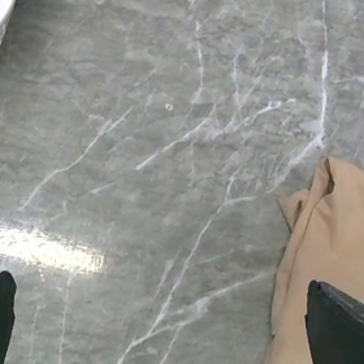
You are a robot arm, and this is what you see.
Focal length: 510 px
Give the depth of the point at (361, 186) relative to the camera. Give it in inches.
I'd say 17.4 inches.

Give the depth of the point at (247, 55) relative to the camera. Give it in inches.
I'd say 19.7 inches.

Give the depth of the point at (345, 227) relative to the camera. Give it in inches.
I'd say 17.4 inches.

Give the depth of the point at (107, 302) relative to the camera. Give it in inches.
I'd say 16.2 inches.

